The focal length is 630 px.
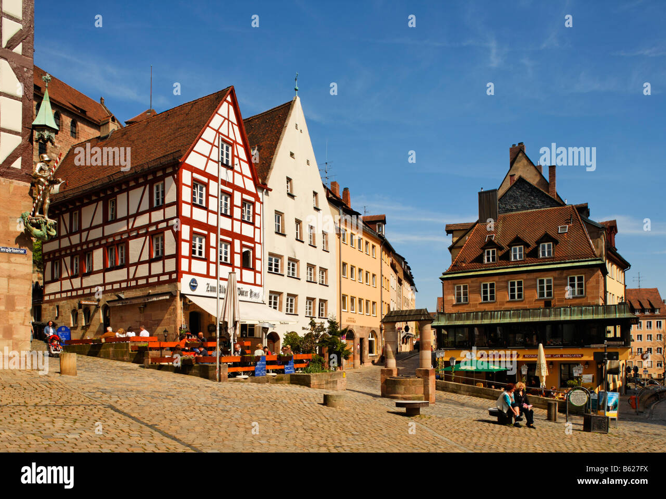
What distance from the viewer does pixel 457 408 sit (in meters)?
23.4

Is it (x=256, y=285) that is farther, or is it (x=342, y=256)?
(x=342, y=256)

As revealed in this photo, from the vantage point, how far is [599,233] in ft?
151

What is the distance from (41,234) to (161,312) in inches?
370

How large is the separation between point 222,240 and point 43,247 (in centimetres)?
1142

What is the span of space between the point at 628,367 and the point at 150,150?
2293 inches

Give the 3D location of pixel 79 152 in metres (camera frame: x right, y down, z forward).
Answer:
(-16.44, -6.28, 41.16)

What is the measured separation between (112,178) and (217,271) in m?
11.2

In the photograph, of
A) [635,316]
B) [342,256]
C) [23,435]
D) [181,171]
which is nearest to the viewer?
[23,435]

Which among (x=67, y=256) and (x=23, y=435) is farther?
(x=67, y=256)

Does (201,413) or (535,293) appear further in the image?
(535,293)

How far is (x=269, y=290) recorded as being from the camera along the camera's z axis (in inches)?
1397

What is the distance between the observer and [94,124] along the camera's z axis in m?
52.7

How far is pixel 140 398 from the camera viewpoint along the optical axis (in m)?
15.0

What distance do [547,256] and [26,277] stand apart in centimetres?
3475

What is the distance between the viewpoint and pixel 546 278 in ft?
143

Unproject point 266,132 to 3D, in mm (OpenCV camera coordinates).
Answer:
(-4112, -7268, 39352)

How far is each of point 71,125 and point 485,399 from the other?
127 feet

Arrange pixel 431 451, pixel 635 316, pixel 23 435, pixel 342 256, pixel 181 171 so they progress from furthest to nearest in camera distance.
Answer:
pixel 342 256 → pixel 635 316 → pixel 181 171 → pixel 431 451 → pixel 23 435

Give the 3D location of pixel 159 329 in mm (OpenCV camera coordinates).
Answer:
(-7858, 3609, 28782)

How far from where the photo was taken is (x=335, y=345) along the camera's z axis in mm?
33187

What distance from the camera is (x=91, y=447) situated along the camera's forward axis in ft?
31.3

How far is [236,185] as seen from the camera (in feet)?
110
